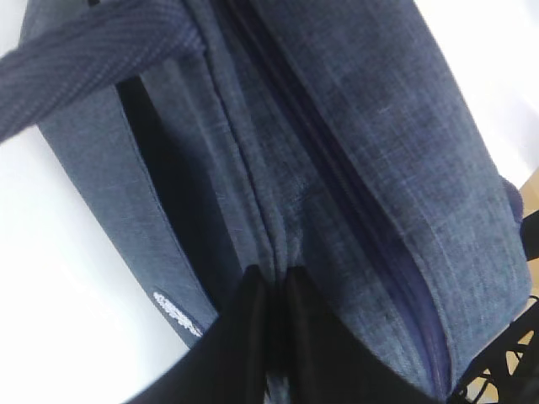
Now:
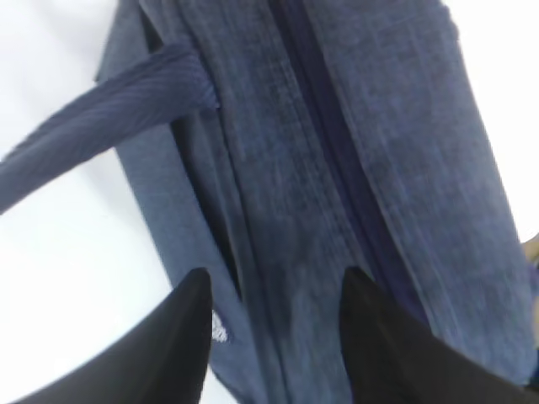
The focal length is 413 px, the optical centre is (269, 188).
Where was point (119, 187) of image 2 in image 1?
[49, 177]
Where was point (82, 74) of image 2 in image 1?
[0, 48]
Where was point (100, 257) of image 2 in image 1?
[30, 258]
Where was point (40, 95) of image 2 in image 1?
out of view
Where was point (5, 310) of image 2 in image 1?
out of view
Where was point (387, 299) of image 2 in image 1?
on the gripper
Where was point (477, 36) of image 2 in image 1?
[434, 11]
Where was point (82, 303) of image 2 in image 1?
[12, 313]
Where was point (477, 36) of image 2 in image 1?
[435, 11]
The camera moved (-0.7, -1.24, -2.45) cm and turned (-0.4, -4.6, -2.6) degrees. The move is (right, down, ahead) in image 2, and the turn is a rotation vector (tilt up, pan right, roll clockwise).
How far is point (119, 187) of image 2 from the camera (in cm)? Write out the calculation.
In image 1: (49, 177)
Lens distortion: small
Without the rotation = (49, 177) rotated by (0.4, 4.6, 2.6) degrees = (91, 166)
Parallax in x = 91 - 119 = -28 px
Pixels from centre = 91 - 269 = -178 px
Depth = (focal length * move right - pixels from centre * move ahead) / parallax = (413 * (-0.7) - (-178) * (-2.45)) / (-28) = (-289.1 - 436.1) / (-28) = -725.2 / (-28) = 25.9 cm
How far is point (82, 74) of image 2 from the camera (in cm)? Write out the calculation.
In image 1: (0, 48)
Lens distortion: small
Without the rotation = (0, 48) rotated by (0.4, 4.6, 2.6) degrees = (51, 41)
Parallax in y = 41 - 74 = -33 px
Pixels from centre = 41 - 188 = -147 px
Depth = (focal length * move down - pixels from centre * move ahead) / parallax = (413 * (-1.24) - (-147) * (-2.45)) / (-33) = (-512.12 - 360.15) / (-33) = -872.27 / (-33) = 26.4 cm
